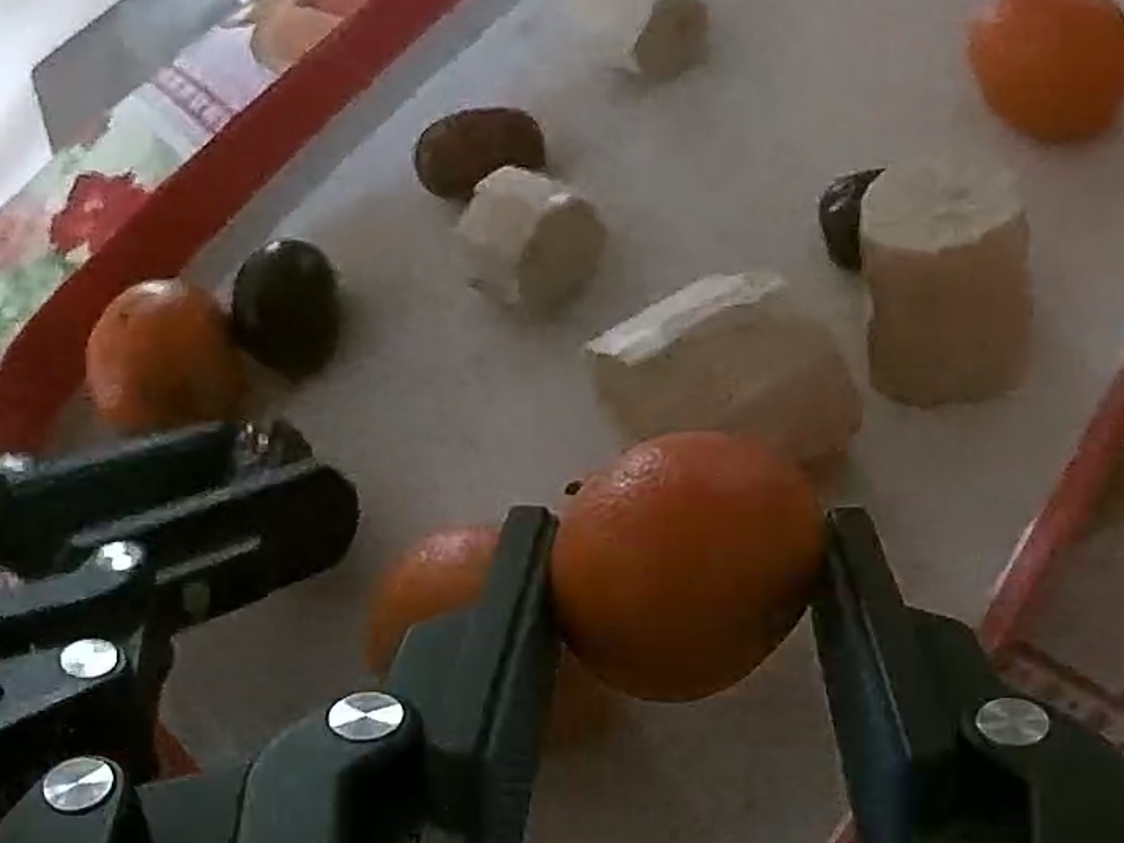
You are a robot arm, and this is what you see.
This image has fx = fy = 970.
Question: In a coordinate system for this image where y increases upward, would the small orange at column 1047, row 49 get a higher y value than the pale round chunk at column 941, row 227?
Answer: Yes.

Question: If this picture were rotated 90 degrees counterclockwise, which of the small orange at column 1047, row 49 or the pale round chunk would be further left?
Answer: The small orange.

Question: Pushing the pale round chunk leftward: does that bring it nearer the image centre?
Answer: Yes.

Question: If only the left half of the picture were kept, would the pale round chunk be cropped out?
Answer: Yes.

